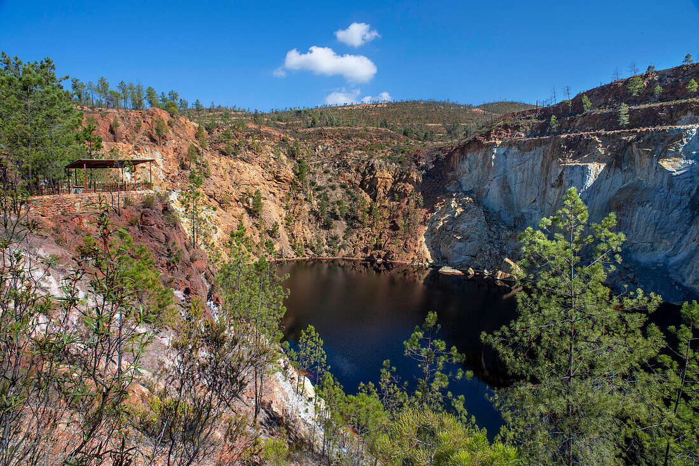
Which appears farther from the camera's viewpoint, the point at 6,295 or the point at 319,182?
the point at 319,182

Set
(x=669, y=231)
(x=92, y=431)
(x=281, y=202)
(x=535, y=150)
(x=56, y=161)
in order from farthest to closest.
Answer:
(x=281, y=202), (x=535, y=150), (x=669, y=231), (x=56, y=161), (x=92, y=431)

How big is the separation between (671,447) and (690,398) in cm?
296

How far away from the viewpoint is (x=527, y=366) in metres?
9.26

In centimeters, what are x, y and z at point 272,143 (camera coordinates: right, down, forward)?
(-1333, -1547, 5850)

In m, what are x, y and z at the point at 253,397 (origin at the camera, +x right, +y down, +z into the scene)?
(-4.53, 7.76, 16.03)

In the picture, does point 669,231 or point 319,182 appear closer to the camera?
point 669,231

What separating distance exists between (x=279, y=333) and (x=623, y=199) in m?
39.5

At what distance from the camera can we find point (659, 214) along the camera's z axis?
34.5 meters

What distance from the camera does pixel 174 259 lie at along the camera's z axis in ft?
62.5

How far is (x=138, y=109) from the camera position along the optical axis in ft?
185

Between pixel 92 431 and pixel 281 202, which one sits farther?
pixel 281 202

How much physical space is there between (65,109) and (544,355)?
2675 centimetres

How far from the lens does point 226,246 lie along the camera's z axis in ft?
78.2

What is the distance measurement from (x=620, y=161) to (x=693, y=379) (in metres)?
36.5

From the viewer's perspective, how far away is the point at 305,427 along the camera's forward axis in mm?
16469

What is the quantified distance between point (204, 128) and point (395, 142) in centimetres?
3625

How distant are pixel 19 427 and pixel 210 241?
122 feet

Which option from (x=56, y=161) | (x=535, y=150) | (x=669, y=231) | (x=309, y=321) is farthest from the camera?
(x=535, y=150)

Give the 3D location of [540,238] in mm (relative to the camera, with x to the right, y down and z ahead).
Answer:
(5134, 154, 9109)

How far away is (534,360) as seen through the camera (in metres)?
9.51

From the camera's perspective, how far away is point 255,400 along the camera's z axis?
611 inches

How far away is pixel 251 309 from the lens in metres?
17.8
